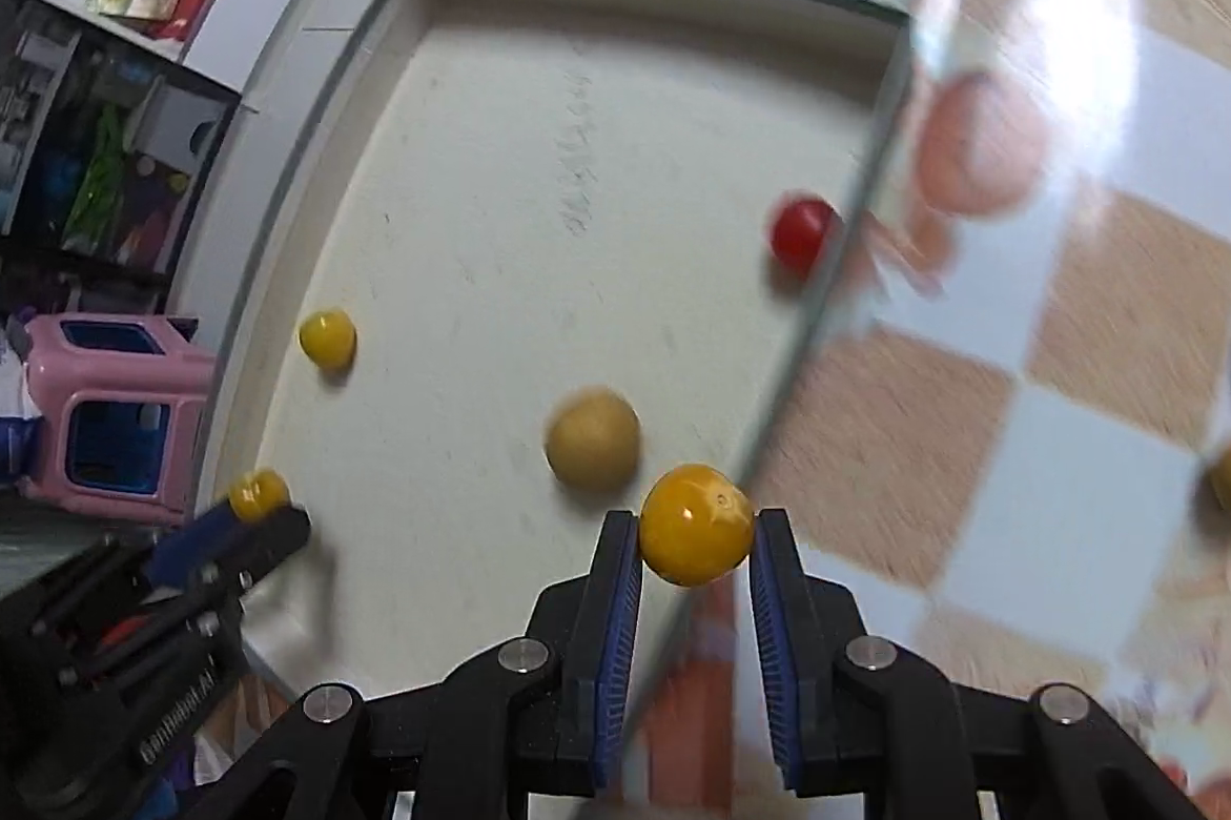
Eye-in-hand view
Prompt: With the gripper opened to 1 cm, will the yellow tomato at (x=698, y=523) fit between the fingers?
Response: nope

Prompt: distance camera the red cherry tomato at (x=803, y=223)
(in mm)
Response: 169 mm

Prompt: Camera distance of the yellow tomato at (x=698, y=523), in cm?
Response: 10.8 cm

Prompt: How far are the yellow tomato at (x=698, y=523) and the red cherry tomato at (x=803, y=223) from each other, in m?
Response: 0.094 m

